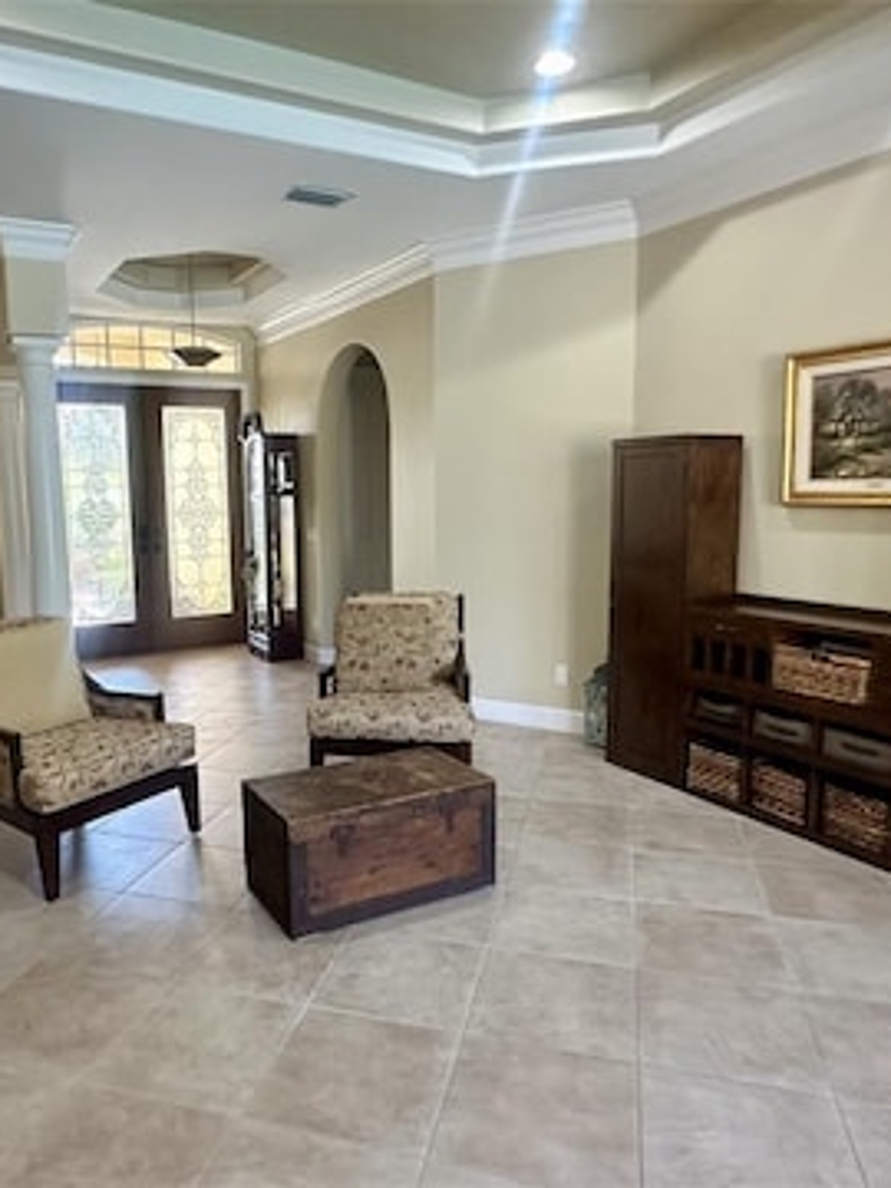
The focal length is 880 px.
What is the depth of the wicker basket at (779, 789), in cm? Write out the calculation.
Endpoints: (753, 763), (806, 824)
True size ~ 34.9 cm
Apparent size = sqrt((806 - 753)**2 + (824 - 763)**2) = 81 px
Distance from the camera = focal length * true size / apparent size = 880 * 34.9 / 81 = 379.2 cm
